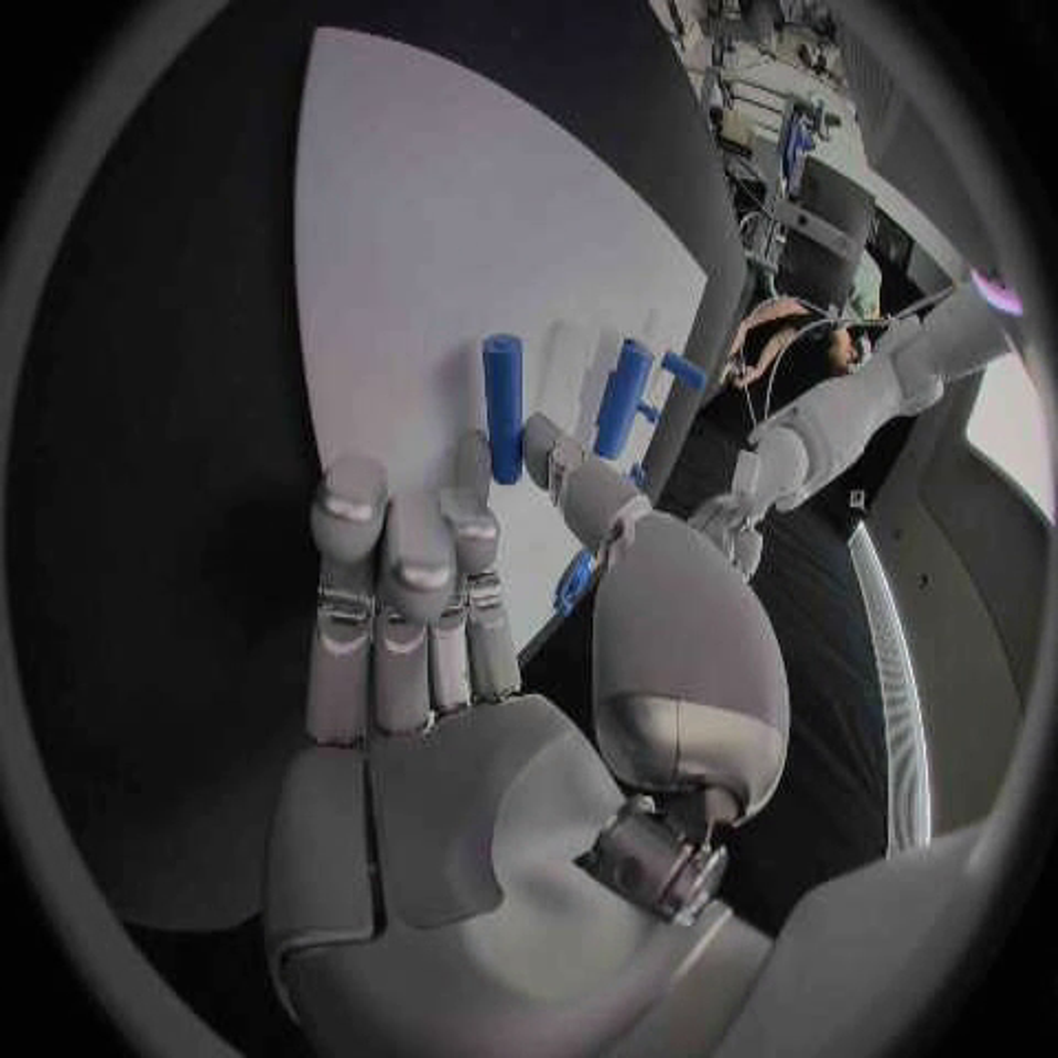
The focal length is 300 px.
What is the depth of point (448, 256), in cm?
7.9
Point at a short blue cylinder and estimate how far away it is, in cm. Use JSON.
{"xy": [501, 353], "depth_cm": 9.3}
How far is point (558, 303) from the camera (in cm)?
12.5
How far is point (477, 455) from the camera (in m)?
0.122
